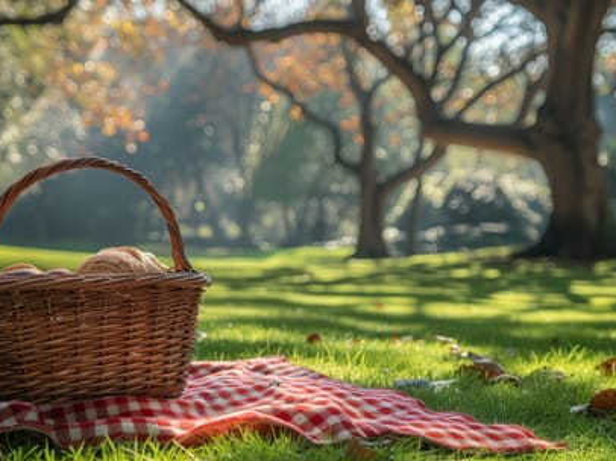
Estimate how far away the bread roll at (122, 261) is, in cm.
303.7
